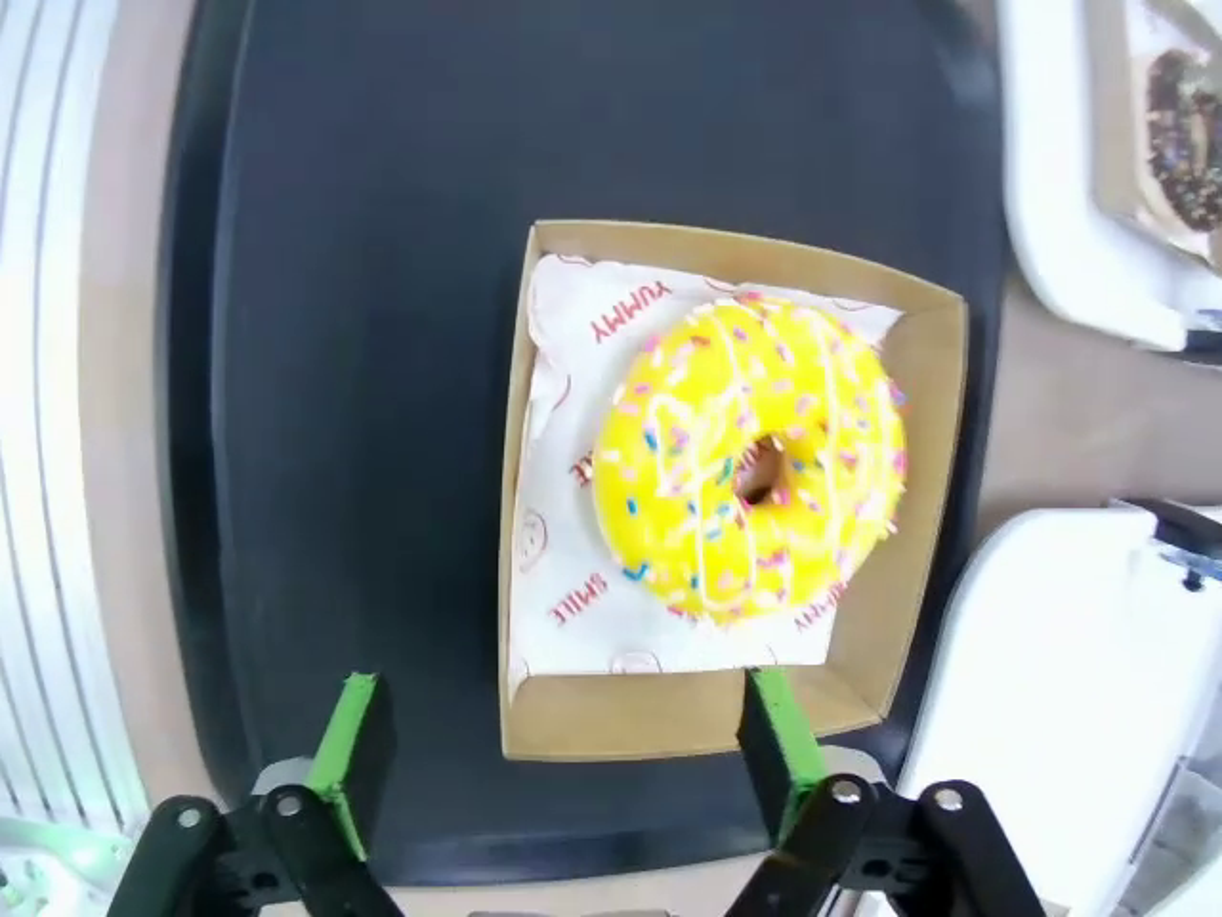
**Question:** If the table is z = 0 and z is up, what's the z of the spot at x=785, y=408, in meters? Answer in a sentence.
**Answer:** Its height is 0.037 m.

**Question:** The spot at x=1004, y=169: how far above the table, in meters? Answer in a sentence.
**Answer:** It's 0.018 m up.

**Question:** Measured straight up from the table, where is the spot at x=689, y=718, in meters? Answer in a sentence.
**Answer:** Its height is 0.018 m.

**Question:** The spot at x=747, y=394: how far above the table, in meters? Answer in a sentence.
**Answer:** Its height is 0.037 m.

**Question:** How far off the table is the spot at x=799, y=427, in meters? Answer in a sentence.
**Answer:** Its height is 0.035 m.

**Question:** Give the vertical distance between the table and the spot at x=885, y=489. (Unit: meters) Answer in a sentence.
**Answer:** It's 0.037 m up.

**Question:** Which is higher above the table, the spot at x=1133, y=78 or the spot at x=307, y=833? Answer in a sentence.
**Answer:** The spot at x=307, y=833 is higher.

